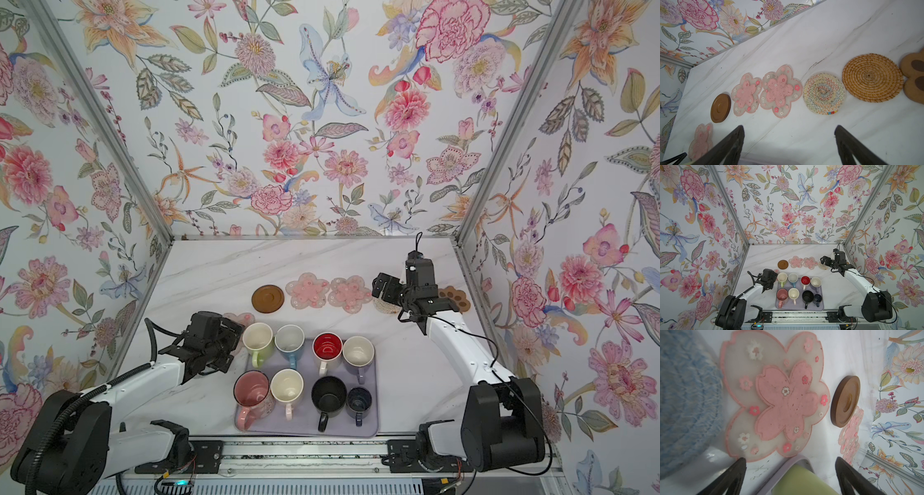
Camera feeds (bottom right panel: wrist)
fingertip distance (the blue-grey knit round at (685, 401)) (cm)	9.4
